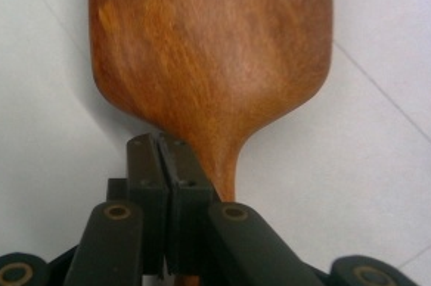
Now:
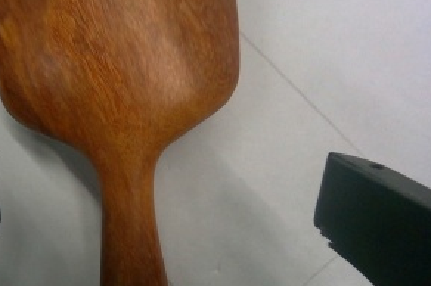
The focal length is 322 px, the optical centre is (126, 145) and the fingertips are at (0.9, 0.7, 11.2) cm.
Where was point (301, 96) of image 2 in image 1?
[383, 95]
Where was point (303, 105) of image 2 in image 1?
[384, 104]
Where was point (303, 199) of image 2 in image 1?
[379, 198]
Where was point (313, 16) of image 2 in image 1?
[402, 13]
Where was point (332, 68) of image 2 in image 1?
[420, 67]
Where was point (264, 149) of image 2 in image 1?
[341, 146]
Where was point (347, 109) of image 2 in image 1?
out of view
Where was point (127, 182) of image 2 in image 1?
[213, 165]
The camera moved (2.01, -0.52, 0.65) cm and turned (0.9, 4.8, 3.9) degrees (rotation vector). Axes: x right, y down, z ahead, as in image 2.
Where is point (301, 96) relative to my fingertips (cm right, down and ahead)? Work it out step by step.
In image 1: (383, 95)
Lens distortion: small
Without the rotation = (383, 95) rotated by (-0.9, -4.8, -3.9) degrees = (337, 88)
Parallax in x = 337 - 301 = 36 px
Pixels from centre = 337 - 126 = 211 px
Depth = (focal length * move right - pixels from centre * move ahead) / parallax = (322 * 2.01 - 211 * 0.65) / 36 = (647.22 - 137.15) / 36 = 510.07 / 36 = 14.2 cm
Right of the camera = (x - centre x) * depth / focal length = (301 - 126) * 14.2 / 322 = 7.7 cm
Down from the camera = (y - centre y) * depth / focal length = (96 - 145) * 14.2 / 322 = -2.2 cm
Offset = (right, down, depth) - fingertips = (7.7, -2.2, 14.2) - (0.9, 0.7, 11.2) = (6.8, -2.9, 3.0) cm
If I closed now, would that point be between the fingertips? no
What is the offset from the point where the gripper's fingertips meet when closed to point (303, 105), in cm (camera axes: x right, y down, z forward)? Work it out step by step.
In image 1: (384, 104)
Lens distortion: small
Without the rotation = (384, 104) rotated by (-0.9, -4.8, -3.9) degrees = (339, 96)
Parallax in x = 339 - 303 = 36 px
Pixels from centre = 339 - 126 = 213 px
Depth = (focal length * move right - pixels from centre * move ahead) / parallax = (322 * 2.01 - 213 * 0.65) / 36 = (647.22 - 138.45) / 36 = 508.77 / 36 = 14.1 cm
Right of the camera = (x - centre x) * depth / focal length = (303 - 126) * 14.1 / 322 = 7.8 cm
Down from the camera = (y - centre y) * depth / focal length = (105 - 145) * 14.1 / 322 = -1.8 cm
Offset = (right, down, depth) - fingertips = (7.8, -1.8, 14.1) - (0.9, 0.7, 11.2) = (6.9, -2.5, 2.9) cm
If I closed now, would that point be between the fingertips? no
